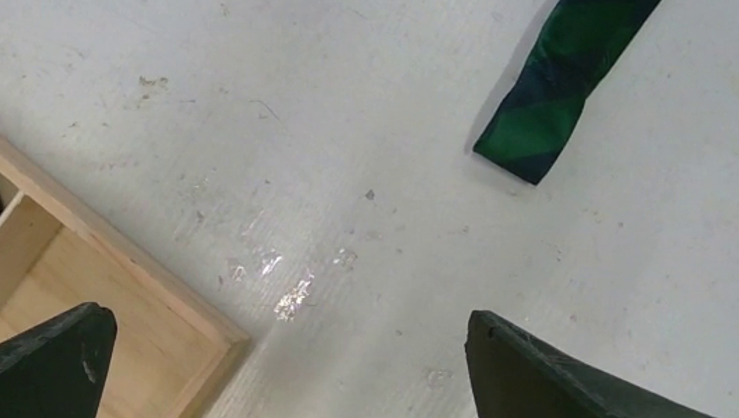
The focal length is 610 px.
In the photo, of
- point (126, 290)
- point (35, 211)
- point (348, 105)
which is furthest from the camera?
point (348, 105)

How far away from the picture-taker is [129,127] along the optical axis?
308mm

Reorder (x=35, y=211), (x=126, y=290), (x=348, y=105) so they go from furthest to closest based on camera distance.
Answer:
1. (x=348, y=105)
2. (x=126, y=290)
3. (x=35, y=211)

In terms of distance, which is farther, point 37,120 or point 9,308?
point 37,120

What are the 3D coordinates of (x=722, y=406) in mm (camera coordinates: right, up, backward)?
(166, -93, -295)

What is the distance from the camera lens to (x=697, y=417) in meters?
0.085

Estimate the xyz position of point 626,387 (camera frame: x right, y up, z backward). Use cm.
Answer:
(3.9, -2.8, -9.5)

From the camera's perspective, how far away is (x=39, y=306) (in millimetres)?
287

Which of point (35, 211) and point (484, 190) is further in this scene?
point (484, 190)

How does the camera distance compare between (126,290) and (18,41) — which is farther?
(18,41)

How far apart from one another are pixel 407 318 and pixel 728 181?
0.170 m

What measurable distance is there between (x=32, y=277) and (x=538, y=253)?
253mm

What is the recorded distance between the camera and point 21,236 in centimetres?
26.7

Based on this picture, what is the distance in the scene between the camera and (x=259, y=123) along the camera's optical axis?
0.311m

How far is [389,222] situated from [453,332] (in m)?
0.062

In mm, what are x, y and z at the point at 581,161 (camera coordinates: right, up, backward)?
(104, 23, -312)

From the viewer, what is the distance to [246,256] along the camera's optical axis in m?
0.299

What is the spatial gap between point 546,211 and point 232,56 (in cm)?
17.8

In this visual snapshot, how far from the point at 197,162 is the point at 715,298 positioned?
0.262 m

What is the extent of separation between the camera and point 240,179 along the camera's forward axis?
30.6cm

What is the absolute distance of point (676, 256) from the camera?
30.6cm

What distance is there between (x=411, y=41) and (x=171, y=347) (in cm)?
19.7

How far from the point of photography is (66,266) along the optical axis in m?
0.291
